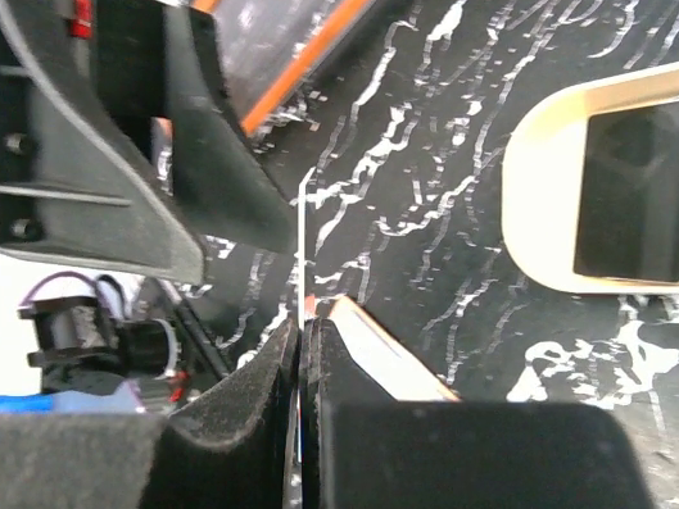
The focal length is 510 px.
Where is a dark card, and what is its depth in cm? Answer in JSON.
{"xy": [639, 157], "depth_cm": 24.6}
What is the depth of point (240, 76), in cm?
49.8
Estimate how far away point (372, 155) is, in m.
0.385
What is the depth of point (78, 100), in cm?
16.1
